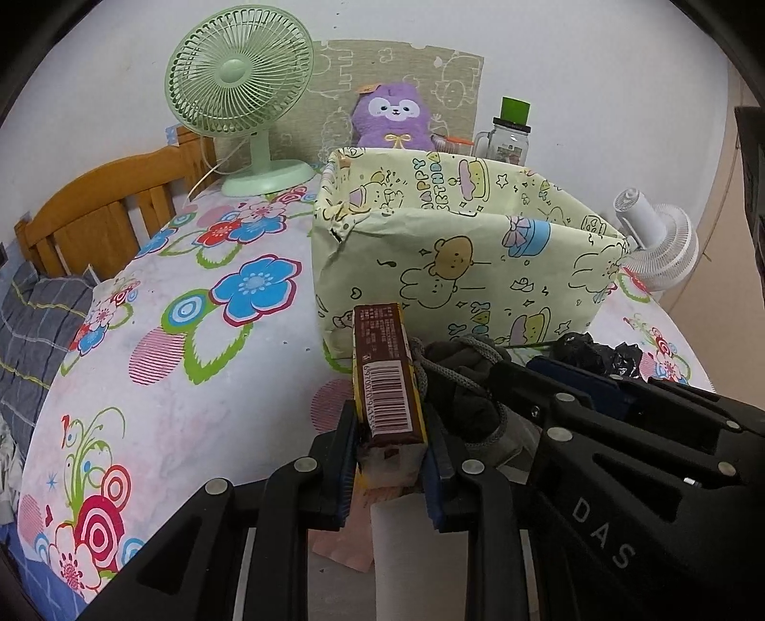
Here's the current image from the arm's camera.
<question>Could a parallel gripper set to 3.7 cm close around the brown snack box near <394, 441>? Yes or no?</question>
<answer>yes</answer>
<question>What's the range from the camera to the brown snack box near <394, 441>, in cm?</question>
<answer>Maybe 8.4 cm.</answer>
